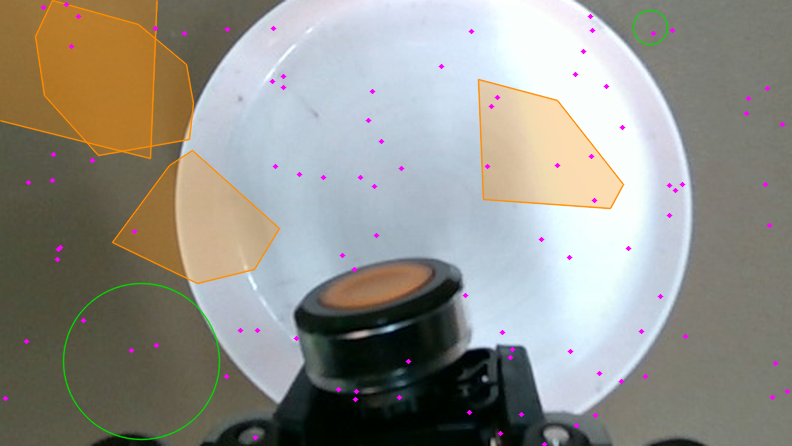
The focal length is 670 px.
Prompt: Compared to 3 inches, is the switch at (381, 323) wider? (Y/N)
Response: N

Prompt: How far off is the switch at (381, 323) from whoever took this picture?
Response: The depth is 4.9 inches.

